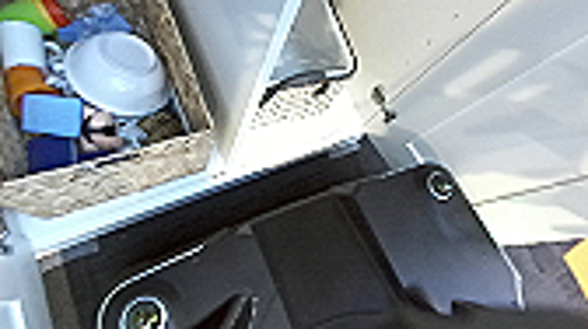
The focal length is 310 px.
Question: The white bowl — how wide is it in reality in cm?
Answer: 13.8 cm

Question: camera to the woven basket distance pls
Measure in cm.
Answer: 46.7 cm

